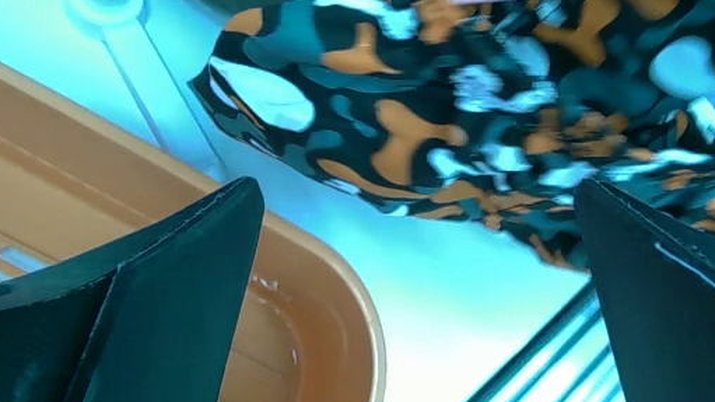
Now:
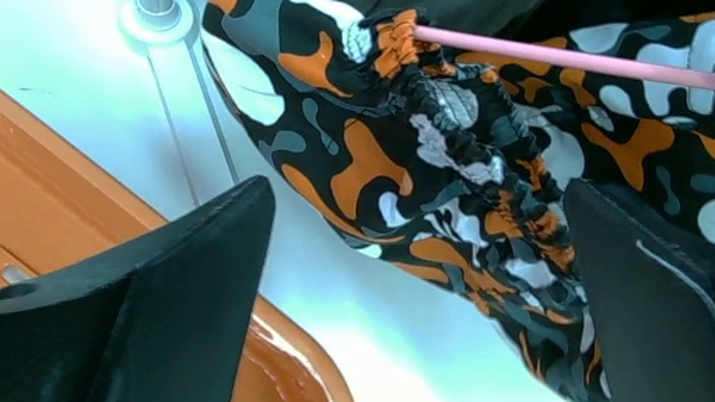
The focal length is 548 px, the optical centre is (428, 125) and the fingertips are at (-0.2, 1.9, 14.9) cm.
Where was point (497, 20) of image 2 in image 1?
out of view
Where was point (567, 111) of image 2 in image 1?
[519, 18]
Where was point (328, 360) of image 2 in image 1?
[347, 267]
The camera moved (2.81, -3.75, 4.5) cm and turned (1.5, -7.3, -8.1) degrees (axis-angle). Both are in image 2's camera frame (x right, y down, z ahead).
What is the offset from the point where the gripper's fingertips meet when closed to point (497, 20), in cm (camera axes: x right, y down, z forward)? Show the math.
Same point in image 1: out of view, so can't triangulate
Depth by eye: about 25.9 cm
Right of the camera = (x - centre x) * depth / focal length = (497 - 428) * 25.9 / 548 = 3.3 cm
Down from the camera = (y - centre y) * depth / focal length = (20 - 125) * 25.9 / 548 = -5.0 cm
From the fingertips = (right, down, depth) - fingertips = (3.3, -5.0, 25.9) - (-0.2, 1.9, 14.9) = (3.5, -6.9, 11.0) cm
Between the fingers? no
